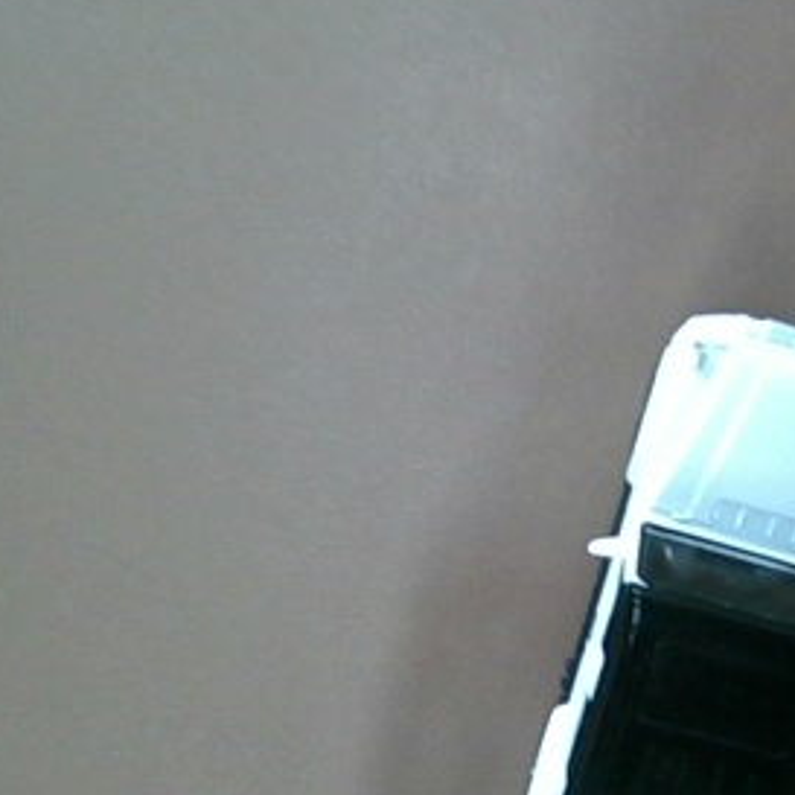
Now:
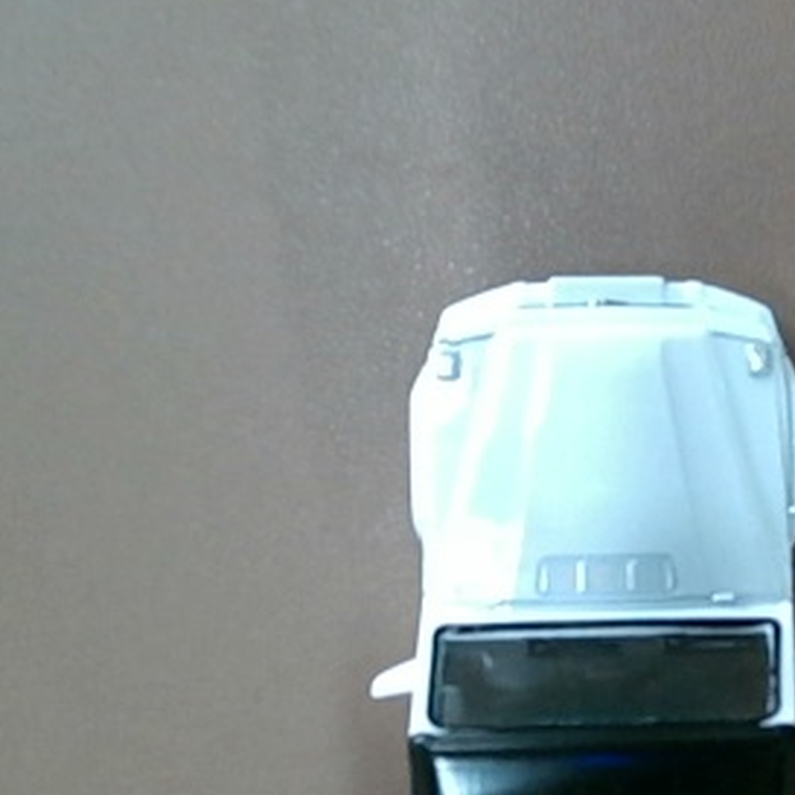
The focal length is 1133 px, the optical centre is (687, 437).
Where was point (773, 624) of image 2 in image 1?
moved
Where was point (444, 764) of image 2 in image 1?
moved
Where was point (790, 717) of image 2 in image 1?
moved
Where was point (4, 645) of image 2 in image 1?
out of view
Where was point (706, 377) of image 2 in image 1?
moved
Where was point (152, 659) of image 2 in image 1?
out of view
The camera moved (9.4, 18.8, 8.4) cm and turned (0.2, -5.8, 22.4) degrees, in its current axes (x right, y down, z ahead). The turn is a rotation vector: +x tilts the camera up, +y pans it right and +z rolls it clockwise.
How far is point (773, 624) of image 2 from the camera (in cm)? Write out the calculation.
Same point in image 1: it moved, so can't triangulate
Depth: about 13.5 cm
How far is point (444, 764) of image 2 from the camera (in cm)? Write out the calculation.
Same point in image 1: it moved, so can't triangulate
Depth: about 12.6 cm
